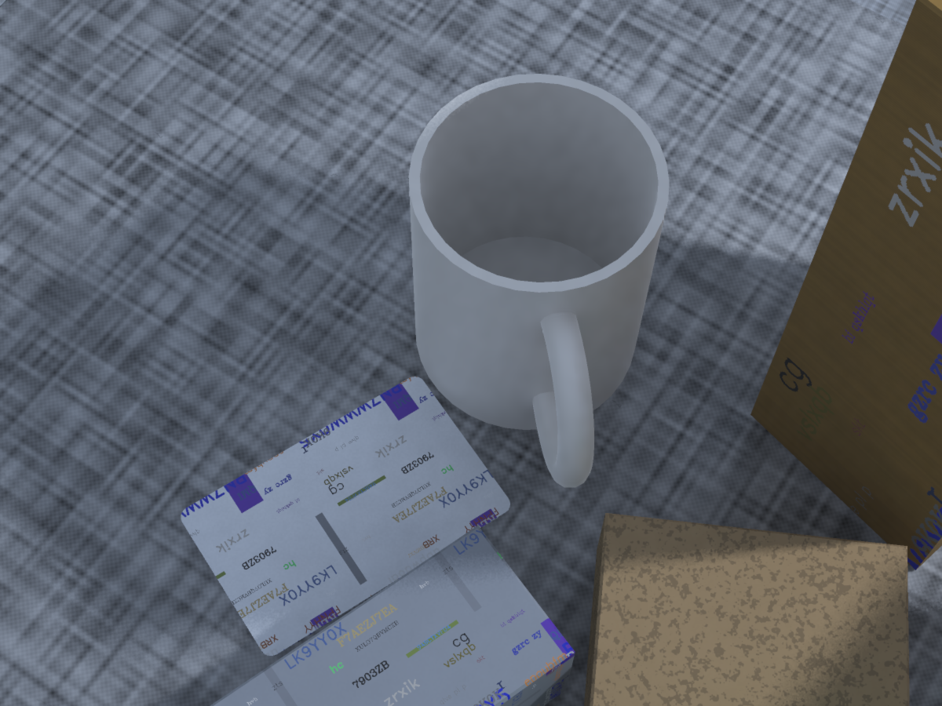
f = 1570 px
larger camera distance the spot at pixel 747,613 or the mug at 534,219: mug at 534,219
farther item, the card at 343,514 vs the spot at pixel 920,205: card at 343,514
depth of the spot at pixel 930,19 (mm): 314
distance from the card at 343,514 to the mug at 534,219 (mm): 113
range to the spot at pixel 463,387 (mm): 474
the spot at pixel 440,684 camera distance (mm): 410
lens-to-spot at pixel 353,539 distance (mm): 469
